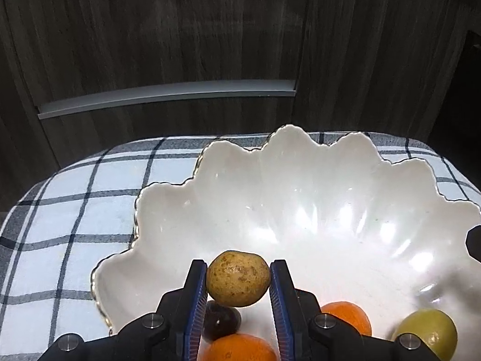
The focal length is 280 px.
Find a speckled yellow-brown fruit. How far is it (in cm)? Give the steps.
Location: (238, 277)
Edges: (234, 307), (242, 251)
Span in pixels = sqrt((242 - 234)^2 + (307 - 251)^2) = 57 px
True span: about 2.3 cm
Distance = focal length * true span / span in pixels = 280 * 2.3 / 57 = 11.3 cm
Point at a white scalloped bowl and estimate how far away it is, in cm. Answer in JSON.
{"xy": [333, 177], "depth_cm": 23.1}
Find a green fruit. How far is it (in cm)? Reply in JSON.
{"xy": [428, 332], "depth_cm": 12.8}
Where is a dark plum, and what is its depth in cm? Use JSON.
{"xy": [222, 322], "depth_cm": 16.2}
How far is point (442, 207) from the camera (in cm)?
19.5
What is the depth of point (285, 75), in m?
0.54
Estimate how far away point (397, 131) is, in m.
0.67
